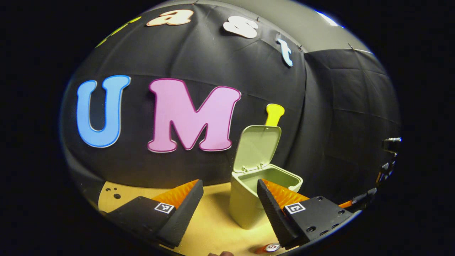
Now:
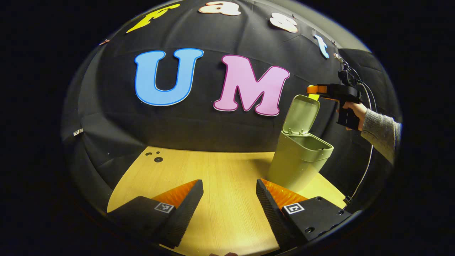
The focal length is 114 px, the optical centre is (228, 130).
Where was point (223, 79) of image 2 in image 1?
[153, 113]
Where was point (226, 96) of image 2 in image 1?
[160, 135]
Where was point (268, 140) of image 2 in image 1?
[224, 175]
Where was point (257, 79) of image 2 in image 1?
[196, 109]
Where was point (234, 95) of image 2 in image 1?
[170, 133]
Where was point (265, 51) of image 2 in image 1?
[208, 68]
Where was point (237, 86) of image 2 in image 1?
[171, 121]
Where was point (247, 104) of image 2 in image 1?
[188, 142]
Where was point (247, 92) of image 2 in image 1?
[185, 127]
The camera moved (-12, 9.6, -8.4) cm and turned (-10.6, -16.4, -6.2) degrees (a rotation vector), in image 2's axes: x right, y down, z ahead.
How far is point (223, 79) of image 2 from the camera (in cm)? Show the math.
In image 1: (153, 113)
Lens distortion: too large to triangulate
Depth by eye ≈ 43.4 cm
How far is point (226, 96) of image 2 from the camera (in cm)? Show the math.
In image 1: (160, 135)
Lens distortion: too large to triangulate
Depth by eye ≈ 47.7 cm
